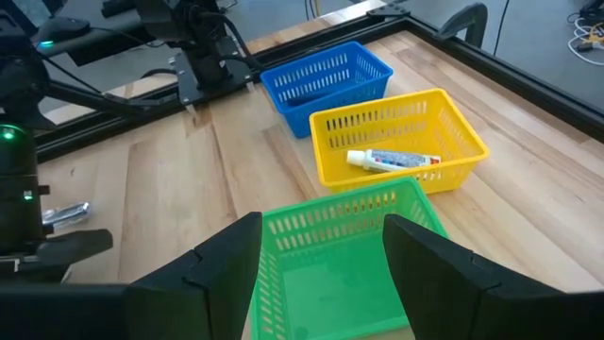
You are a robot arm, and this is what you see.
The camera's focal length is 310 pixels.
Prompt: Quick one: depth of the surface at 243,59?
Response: 52.7 centimetres

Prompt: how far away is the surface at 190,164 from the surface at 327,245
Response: 23.4 centimetres

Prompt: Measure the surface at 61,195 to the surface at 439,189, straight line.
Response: 49.7 centimetres

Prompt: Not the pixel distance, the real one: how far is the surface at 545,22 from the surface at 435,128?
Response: 245.2 centimetres

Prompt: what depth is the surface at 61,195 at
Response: 43.3 centimetres

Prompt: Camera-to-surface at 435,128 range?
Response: 35.1 centimetres

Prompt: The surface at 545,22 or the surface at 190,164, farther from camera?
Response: the surface at 545,22

